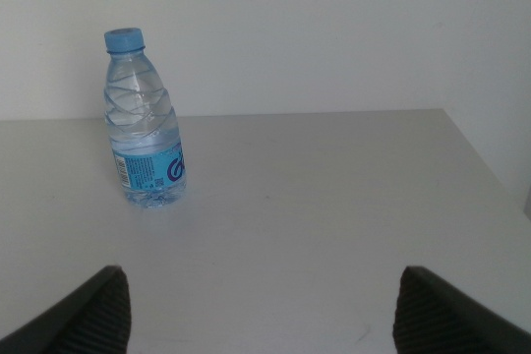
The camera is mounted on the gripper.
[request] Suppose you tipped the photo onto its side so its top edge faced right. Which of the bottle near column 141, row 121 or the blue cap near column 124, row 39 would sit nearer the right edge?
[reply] The blue cap.
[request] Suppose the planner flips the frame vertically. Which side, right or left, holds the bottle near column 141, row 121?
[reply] Left.
